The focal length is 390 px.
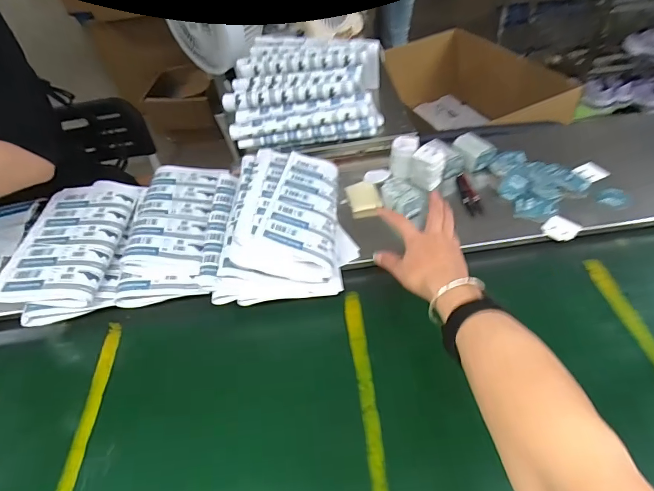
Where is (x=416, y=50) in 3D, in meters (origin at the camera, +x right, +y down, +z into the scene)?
(0.389, -0.847, 1.707)

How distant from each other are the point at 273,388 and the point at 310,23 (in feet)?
3.05

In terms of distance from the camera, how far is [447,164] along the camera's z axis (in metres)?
0.66

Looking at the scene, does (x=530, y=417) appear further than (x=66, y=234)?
No

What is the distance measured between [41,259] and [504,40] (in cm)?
255.7

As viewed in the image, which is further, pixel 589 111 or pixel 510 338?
pixel 589 111

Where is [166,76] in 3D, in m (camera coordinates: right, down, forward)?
(-0.911, -0.959, 2.227)

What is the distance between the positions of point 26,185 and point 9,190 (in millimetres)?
23

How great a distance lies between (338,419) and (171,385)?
0.771 ft

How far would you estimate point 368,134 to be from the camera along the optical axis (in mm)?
732

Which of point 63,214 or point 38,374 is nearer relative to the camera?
point 63,214

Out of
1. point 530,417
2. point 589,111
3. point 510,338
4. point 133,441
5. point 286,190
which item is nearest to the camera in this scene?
point 530,417

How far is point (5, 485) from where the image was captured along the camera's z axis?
2.244 ft

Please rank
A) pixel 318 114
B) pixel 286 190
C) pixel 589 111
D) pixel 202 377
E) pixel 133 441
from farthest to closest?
pixel 589 111
pixel 318 114
pixel 286 190
pixel 202 377
pixel 133 441

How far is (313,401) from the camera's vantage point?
56.9 centimetres

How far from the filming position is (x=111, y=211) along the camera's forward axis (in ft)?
2.16

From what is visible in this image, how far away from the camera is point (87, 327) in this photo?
1.965ft

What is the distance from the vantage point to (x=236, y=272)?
522 millimetres

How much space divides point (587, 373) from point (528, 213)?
24.0cm

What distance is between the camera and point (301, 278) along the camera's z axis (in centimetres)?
52.1

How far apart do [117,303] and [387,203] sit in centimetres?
43.4

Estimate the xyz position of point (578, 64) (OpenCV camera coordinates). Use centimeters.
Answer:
(110.5, -79.3, 172.0)

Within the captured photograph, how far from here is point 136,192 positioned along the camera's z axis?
0.71 meters
